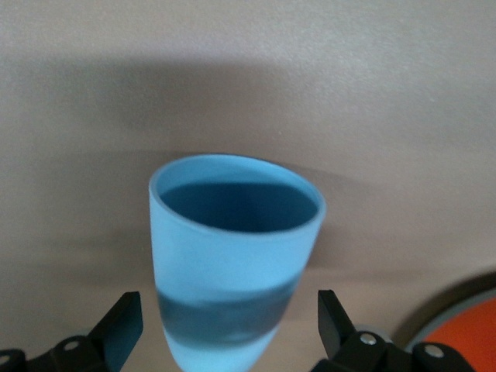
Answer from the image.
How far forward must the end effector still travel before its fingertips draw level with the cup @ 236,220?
Approximately 1.6cm
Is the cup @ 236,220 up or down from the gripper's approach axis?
Up
